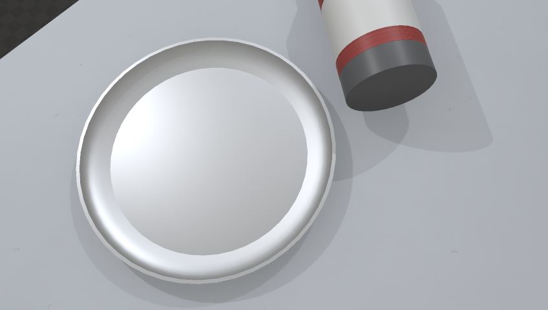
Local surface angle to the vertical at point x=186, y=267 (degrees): 66
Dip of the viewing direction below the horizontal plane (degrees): 70
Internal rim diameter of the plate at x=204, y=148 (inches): 6
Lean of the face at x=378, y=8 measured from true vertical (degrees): 87
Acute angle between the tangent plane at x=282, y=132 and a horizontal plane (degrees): 0
